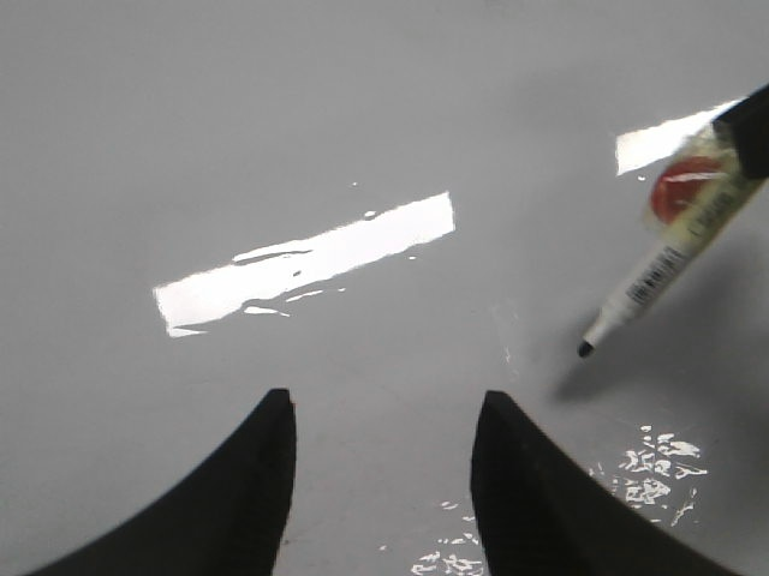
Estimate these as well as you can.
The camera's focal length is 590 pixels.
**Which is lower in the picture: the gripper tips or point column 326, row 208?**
the gripper tips

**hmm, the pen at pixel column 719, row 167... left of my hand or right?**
right

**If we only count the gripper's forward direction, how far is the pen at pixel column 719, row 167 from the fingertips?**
11.3 cm

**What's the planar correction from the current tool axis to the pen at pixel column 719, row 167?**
right by 12.1 cm, up by 2.9 cm

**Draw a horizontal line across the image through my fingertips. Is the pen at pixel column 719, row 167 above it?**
yes

